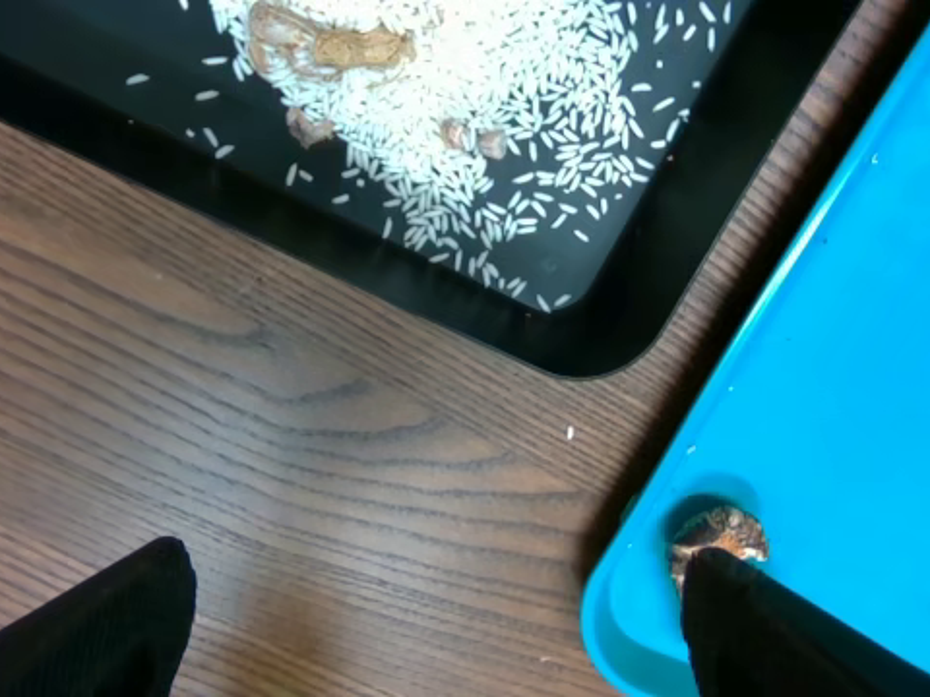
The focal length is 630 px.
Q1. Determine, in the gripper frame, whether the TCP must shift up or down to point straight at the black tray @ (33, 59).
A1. up

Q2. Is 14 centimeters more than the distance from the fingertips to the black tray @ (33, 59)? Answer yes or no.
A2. no

